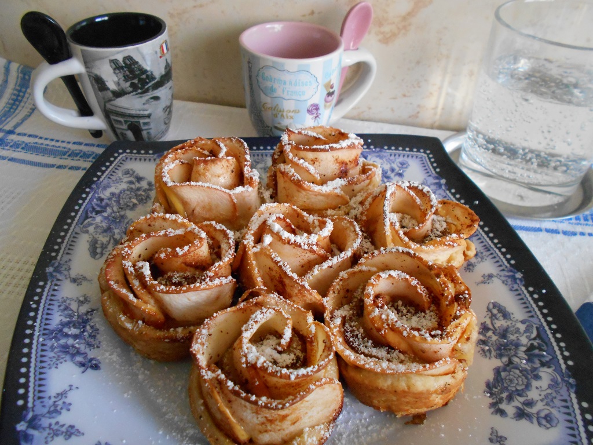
How far is it from the black spoon in mug near x=55, y=53 over to the pink and white mug near x=298, y=76, in millimeters? 148
I'd like the distance from the camera to the pink and white mug near x=298, y=76. (in millimeters) 363
Figure out the depth difference between the black spoon in mug near x=55, y=53 and the closer apple rose pastry near x=401, y=330
(in millimeters) 99
Is point x=534, y=99 nearer the camera than point x=450, y=105, or is it the reverse? point x=534, y=99
Estimate the camera's range to the black and white mug near x=116, y=76. (in millimeters) 363
Is point x=308, y=263 less than 600mm away from where the picture was taken? yes
Please tell me the depth of point x=507, y=378 as seen from the camera. (in millimeters) 276
Not the pixel distance, the real one: how far is the apple rose pastry near x=401, y=330 from the black and white mug near x=116, y=76, in millimeters? 232
